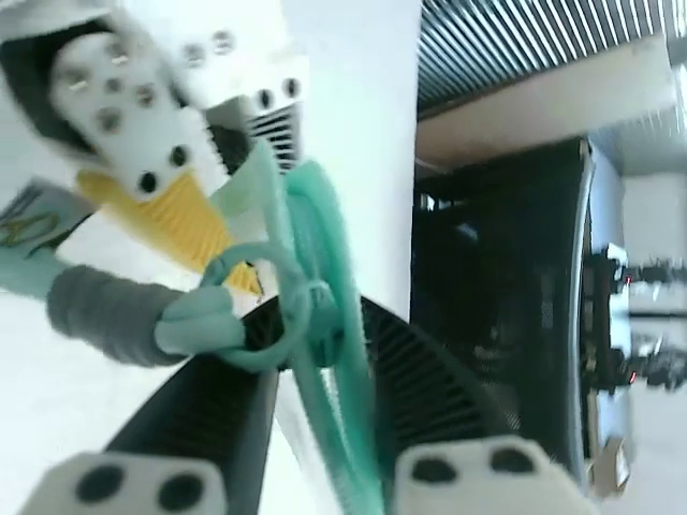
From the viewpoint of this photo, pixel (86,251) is 30.3cm away.
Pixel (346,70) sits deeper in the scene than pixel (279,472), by 11.8cm.
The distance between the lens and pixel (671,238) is 149.9cm.
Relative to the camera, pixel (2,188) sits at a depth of 26.9cm.
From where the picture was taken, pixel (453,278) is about 70.6cm away.
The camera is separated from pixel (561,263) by 55.4cm.
